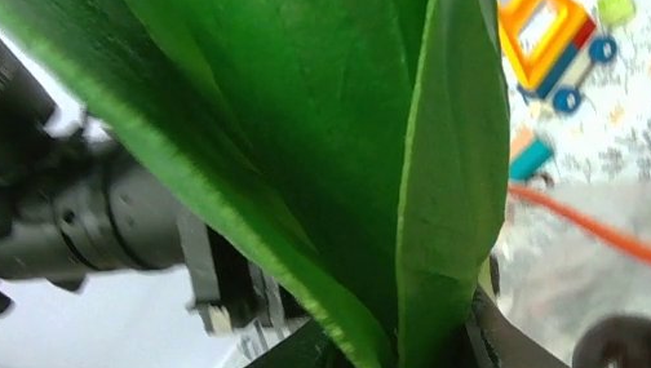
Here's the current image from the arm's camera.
[INFO] the surface at (182, 176) camera range (centimeters): 7.6
[INFO] camera depth of the surface at (525, 158) (centimeters): 54.1
[INFO] closest between the surface at (559, 18) and the surface at (151, 255): surface at (151, 255)
[INFO] direct distance the surface at (525, 158)–the surface at (151, 255) (centimeters): 41.9
[INFO] the surface at (549, 296) vs the surface at (83, 189) closest: surface at (83, 189)
[INFO] distance between the surface at (576, 243) and the surface at (182, 176) (centimeters): 43.8
[INFO] distance camera to the surface at (576, 243) (centimeters): 44.5
